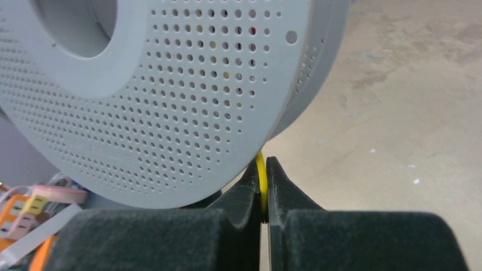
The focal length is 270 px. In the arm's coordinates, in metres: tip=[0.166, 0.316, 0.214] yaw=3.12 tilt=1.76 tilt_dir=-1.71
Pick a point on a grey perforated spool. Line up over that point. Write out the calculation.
Grey perforated spool: at (148, 104)
Going straight down, the gripper lands at: (264, 162)
Gap right in the image ≈ -0.017 m
Gap up in the image ≈ -0.013 m (measured in the arm's xy plane; from this camera angle, the point appears above the landing spot)
Image right, in the arm's axes = (cos(yaw), sin(yaw)) = (cos(3.12), sin(3.12)) = (-1.000, 0.022)
Image up, in the arm's axes = (-sin(yaw), cos(yaw)) = (-0.022, -1.000)
Move = gap right × image right + gap up × image up = -0.017 × (-1.000, 0.022) + (-0.013) × (-0.022, -1.000) = (0.017, 0.013) m
New position = tip + move = (0.166, 0.316) + (0.017, 0.013) = (0.183, 0.329) m
Length of the move = √(0.017² + 0.013²) = 0.021 m
Lined up to begin with (within 0.02 m)? 0.021 ≥ 0.02, so no
